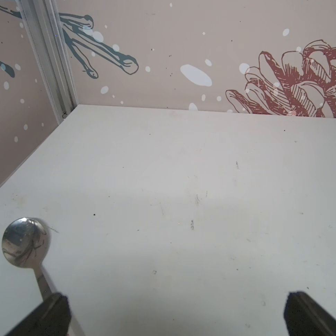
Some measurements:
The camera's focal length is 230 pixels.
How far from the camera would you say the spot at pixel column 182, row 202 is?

271 millimetres

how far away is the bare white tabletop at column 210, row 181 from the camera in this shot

297 millimetres

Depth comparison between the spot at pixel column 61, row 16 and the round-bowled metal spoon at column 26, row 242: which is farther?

the spot at pixel column 61, row 16

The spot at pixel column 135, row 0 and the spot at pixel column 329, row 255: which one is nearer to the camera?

the spot at pixel column 329, row 255

